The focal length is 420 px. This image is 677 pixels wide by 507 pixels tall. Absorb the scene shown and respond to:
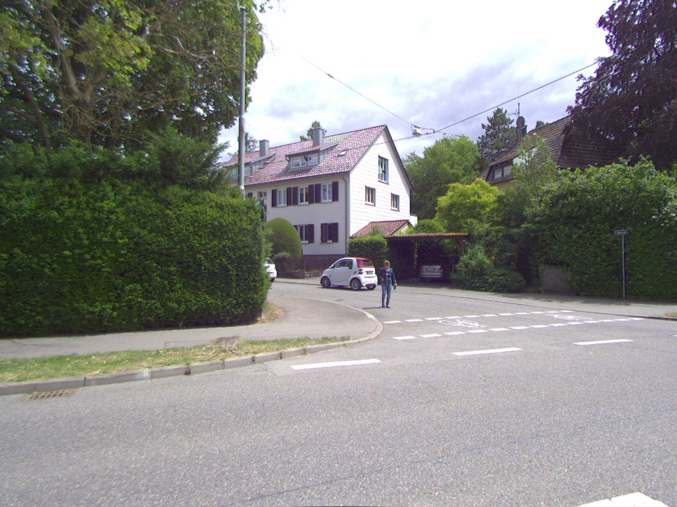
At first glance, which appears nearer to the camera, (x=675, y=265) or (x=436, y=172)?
(x=675, y=265)

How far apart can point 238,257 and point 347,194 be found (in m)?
20.0

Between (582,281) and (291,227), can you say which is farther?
(291,227)

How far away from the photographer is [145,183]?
393 inches

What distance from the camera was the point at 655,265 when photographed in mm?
16702

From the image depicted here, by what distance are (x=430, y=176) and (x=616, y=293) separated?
137ft

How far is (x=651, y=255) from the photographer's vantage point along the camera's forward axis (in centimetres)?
1683

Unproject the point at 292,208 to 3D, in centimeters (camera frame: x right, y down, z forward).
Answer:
(-358, -339, 3232)

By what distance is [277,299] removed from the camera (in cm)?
1406

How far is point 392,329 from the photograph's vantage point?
31.6ft

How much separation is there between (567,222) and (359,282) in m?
9.83

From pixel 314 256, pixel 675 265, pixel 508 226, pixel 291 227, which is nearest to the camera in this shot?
pixel 675 265

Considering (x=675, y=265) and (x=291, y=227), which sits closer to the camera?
(x=675, y=265)

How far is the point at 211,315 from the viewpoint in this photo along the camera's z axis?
9.88 metres

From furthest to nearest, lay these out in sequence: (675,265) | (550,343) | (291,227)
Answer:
(291,227), (675,265), (550,343)

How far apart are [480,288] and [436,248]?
8276mm

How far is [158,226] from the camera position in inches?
373

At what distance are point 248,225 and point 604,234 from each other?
15.3 metres

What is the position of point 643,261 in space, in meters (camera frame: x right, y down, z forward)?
(12.58, 0.32, 16.97)

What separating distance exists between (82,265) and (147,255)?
49.5 inches

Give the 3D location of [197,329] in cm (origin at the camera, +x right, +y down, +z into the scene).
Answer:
(-310, 161, 924)

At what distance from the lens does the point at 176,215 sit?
9.67 meters

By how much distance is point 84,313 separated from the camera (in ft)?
29.1
